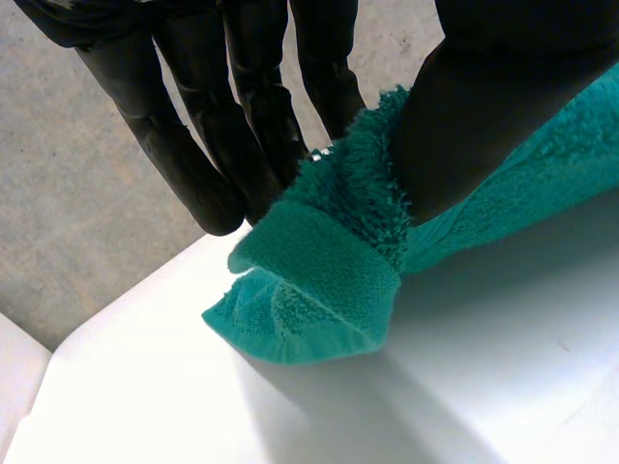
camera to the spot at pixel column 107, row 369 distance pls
42.3 centimetres
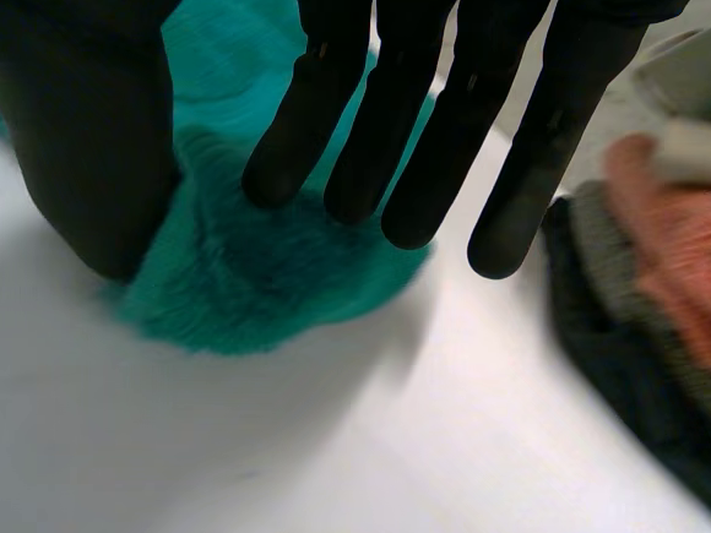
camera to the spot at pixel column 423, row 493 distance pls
13.2 centimetres
